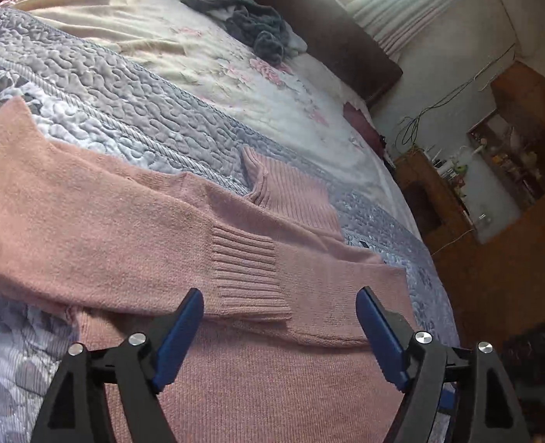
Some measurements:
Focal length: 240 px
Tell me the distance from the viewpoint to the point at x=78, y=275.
about 11.3 cm

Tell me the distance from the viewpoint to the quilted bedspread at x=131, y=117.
about 23.9 cm

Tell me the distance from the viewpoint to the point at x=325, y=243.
about 34.8 cm

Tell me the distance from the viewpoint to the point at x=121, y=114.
about 22.9 cm

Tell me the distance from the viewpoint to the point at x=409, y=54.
about 129.3 cm

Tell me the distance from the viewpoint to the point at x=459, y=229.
about 138.3 cm

